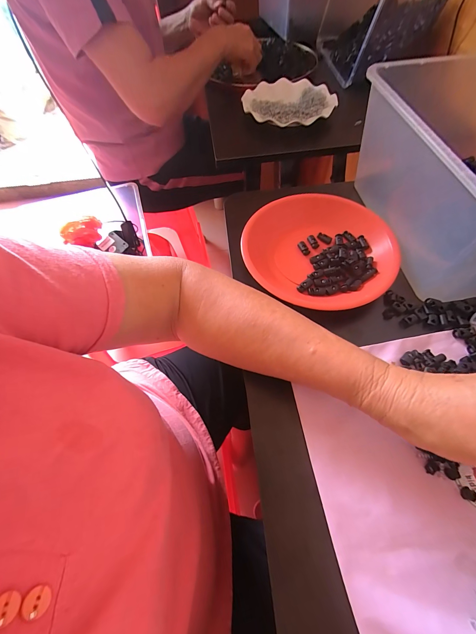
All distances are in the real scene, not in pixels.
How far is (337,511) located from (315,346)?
5.53 inches

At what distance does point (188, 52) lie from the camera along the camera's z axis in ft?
1.726

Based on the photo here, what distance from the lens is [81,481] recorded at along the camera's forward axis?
160 millimetres

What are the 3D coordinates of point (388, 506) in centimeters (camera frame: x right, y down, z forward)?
(12.7, 16.0, 22.1)

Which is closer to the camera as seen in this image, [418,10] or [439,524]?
[439,524]

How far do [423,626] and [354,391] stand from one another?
167 millimetres

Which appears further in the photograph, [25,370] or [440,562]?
[440,562]

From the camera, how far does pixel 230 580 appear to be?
0.314 meters

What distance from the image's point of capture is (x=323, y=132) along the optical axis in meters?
0.519

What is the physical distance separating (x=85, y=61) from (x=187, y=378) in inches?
24.18

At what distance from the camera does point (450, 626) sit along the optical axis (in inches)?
7.30

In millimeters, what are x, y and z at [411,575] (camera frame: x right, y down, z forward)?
(132, 197, 200)

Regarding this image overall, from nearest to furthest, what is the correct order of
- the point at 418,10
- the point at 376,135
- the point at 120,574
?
1. the point at 120,574
2. the point at 376,135
3. the point at 418,10

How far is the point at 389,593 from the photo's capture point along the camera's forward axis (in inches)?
7.72

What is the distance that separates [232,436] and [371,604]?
66.2 centimetres

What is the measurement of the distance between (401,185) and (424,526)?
0.383m

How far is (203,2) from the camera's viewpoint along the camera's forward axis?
24.56 inches

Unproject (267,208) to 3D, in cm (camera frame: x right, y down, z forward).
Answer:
(4.2, -15.6, 37.8)

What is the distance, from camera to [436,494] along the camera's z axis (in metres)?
0.225

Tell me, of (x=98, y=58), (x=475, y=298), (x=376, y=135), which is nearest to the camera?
(x=475, y=298)

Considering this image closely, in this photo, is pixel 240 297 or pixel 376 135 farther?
pixel 376 135

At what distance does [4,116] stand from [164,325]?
2.624 meters

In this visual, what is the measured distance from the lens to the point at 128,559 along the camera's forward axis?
16.6cm
